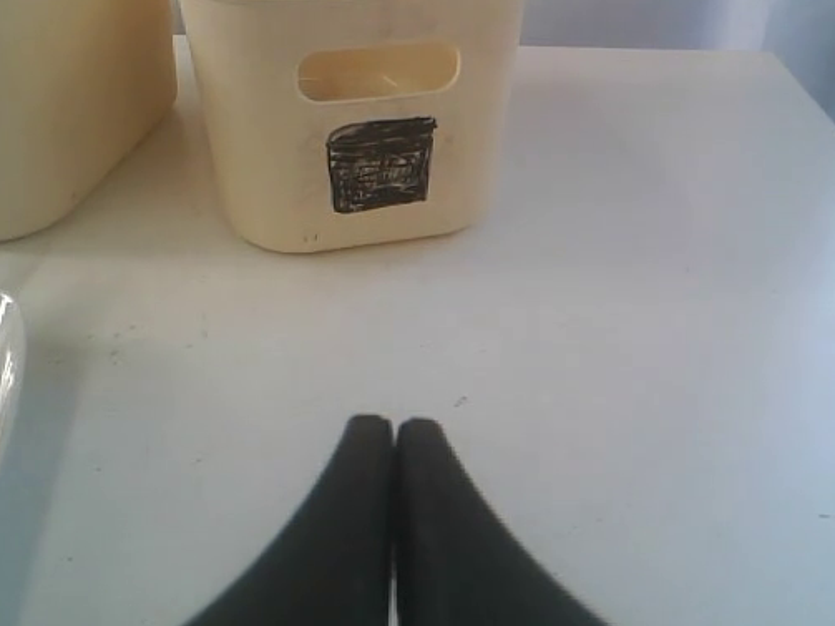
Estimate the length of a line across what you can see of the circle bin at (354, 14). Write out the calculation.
Real span: about 15.4 cm
Opposite edges: (196, 70), (510, 70)
Span in pixels = 510 - 196 = 314 px
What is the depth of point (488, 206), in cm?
47.8
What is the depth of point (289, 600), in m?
0.070
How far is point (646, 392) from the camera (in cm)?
36.6
